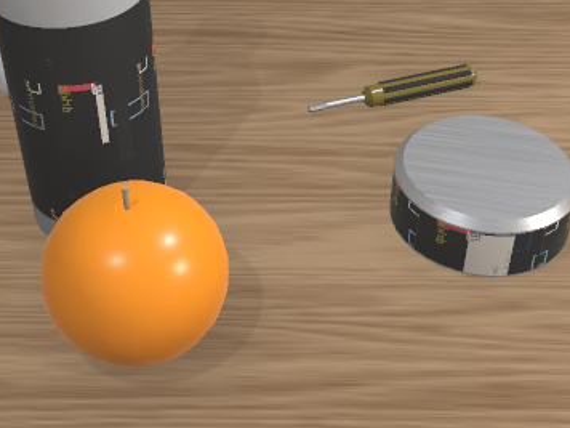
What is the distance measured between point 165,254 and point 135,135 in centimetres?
8.2

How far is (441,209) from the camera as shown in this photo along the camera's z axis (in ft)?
1.348

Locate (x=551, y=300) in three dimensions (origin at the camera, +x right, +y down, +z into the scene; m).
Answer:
(0.118, 0.038, 0.418)

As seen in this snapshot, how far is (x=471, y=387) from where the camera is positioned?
1.254ft

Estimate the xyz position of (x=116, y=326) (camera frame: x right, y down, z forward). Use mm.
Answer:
(-63, 42, 345)

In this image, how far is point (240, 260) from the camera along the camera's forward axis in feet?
1.423

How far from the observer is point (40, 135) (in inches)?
15.59

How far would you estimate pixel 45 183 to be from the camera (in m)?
0.416

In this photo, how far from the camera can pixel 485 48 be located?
1.881ft

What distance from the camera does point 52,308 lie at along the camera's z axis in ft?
1.170

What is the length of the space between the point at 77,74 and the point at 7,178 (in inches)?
4.99

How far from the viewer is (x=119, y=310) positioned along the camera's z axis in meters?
0.342
